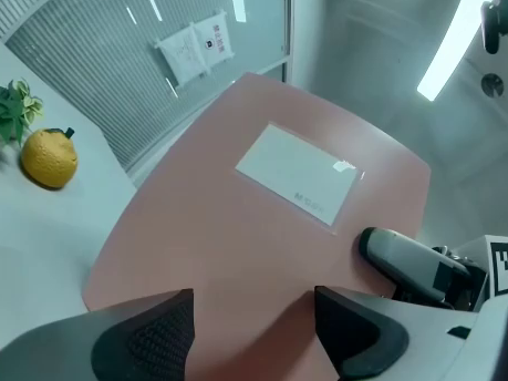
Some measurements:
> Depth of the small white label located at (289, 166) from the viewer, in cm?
12.6 cm, roughly.
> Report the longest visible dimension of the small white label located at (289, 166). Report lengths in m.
That's around 0.084 m.
